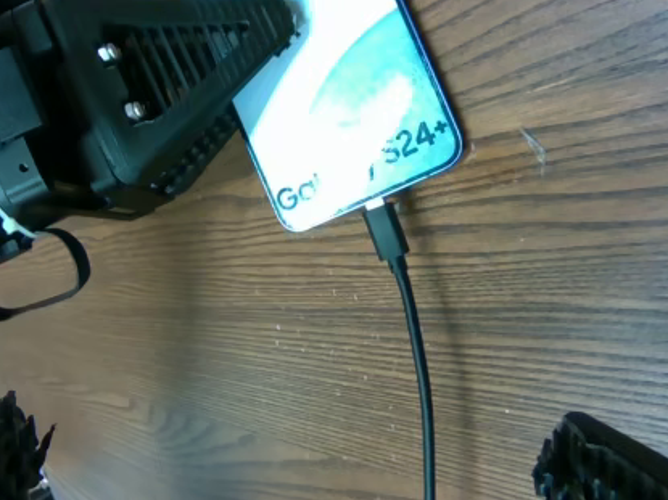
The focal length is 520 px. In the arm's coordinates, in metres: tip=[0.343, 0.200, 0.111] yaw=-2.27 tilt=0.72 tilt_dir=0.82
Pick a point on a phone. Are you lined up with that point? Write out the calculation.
Phone: at (350, 127)
Where the gripper would land, going straight down: (538, 247)
Gap right in the image ~ -0.073 m
Gap up in the image ~ 0.034 m
Image right, in the arm's axes = (cos(yaw), sin(yaw)) = (cos(-2.27), sin(-2.27)) = (-0.644, -0.765)
Image up, in the arm's axes = (-sin(yaw), cos(yaw)) = (0.765, -0.644)
Move = gap right * image right + gap up * image up = -0.073 * (-0.644, -0.765) + 0.034 * (0.765, -0.644) = (0.073, 0.034) m
New position = tip + move = (0.343, 0.200) + (0.073, 0.034) = (0.416, 0.234) m
Length of the move = sqrt(0.073**2 + 0.034**2) = 0.081 m
Lined up (within 0.02 m)? 0.081 >= 0.02, so no
